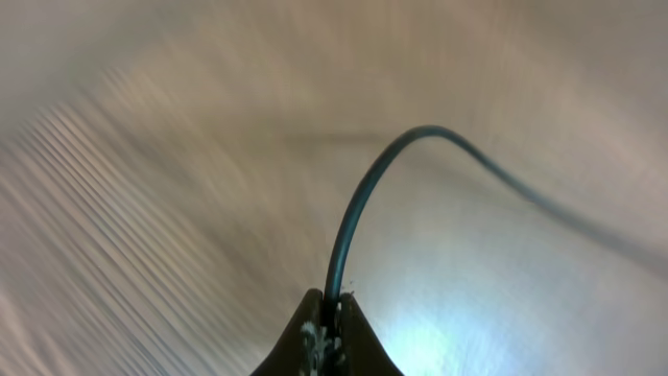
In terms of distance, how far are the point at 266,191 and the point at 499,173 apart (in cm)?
16.1

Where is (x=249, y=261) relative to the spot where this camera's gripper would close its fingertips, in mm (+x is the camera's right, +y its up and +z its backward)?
(-53, -13, -120)

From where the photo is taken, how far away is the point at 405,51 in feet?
0.838

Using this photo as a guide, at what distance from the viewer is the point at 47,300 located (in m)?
0.205

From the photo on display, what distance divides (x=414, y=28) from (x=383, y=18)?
0.026m

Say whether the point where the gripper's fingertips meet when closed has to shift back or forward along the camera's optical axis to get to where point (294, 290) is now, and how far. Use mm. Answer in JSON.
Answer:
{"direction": "forward", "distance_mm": 117}

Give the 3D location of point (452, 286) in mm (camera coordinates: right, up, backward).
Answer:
(75, -63, -217)

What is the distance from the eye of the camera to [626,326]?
21.6 cm

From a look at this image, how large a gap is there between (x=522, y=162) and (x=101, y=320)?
0.294 m

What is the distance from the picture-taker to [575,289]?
22.0cm

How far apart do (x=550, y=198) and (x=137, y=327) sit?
0.282m

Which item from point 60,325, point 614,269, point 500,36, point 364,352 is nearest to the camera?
point 364,352

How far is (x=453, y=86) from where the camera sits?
0.822ft

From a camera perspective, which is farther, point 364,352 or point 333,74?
point 333,74

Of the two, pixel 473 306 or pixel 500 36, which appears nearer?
pixel 473 306

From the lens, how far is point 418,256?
22.1 centimetres

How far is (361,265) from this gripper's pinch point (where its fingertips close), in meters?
0.125

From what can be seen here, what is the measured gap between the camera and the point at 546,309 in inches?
8.53

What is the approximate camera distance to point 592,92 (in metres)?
0.254

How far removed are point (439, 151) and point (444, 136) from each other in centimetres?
1.2

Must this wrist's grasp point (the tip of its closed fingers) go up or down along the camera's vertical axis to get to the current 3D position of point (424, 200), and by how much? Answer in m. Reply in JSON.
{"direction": "up", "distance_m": 0.026}

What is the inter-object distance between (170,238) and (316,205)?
0.316 feet

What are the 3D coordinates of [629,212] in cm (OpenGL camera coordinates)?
(20.6, -1.7, -23.4)

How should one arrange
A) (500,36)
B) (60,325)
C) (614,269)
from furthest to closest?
(500,36) → (614,269) → (60,325)

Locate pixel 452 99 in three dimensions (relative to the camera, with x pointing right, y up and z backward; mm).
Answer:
(86, 65, -248)

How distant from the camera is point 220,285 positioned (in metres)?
0.211
